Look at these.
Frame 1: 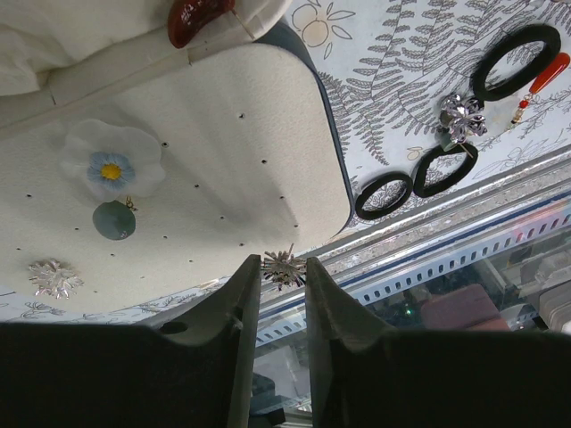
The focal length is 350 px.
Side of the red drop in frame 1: right.
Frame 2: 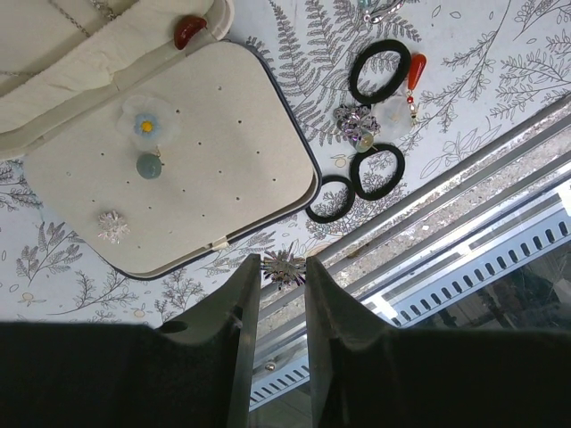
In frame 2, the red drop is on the right.
